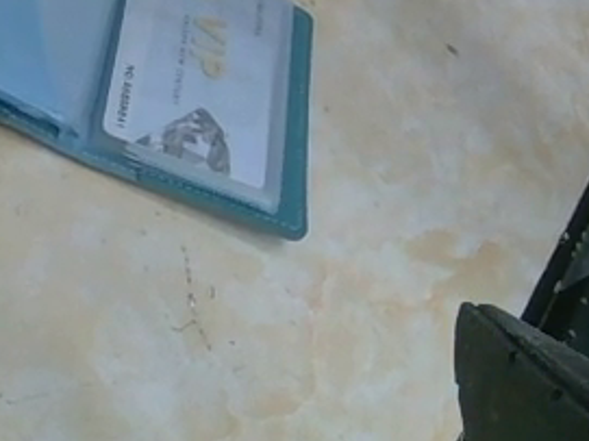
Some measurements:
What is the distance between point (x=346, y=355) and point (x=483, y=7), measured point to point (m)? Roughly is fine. 0.21 metres
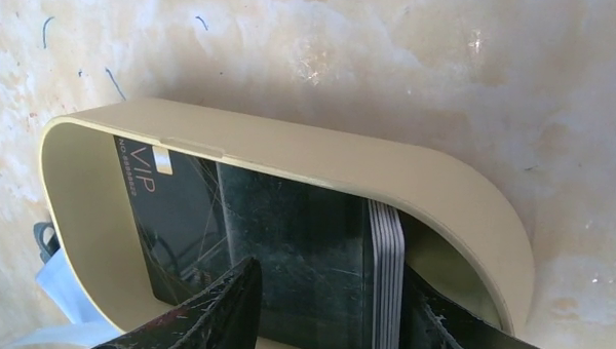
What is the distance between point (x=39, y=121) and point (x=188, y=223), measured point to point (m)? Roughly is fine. 0.14 metres
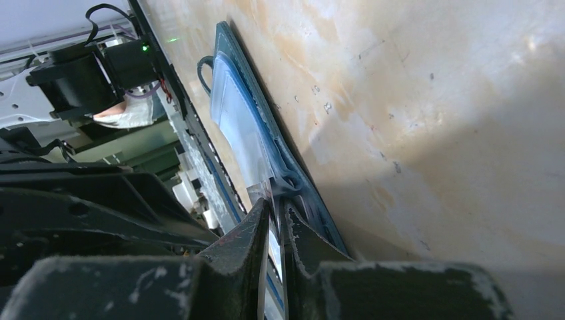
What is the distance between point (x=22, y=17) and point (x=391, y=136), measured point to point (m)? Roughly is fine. 0.81 metres
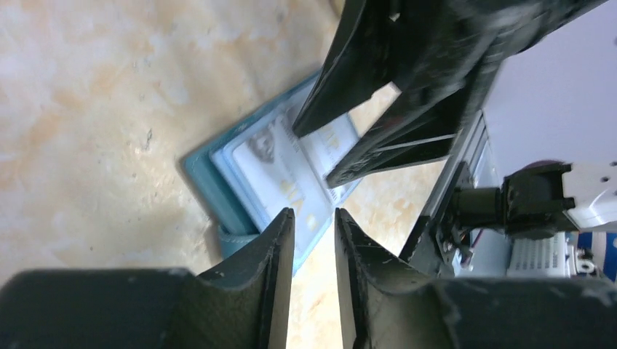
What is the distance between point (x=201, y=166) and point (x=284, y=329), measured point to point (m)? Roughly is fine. 0.10 metres
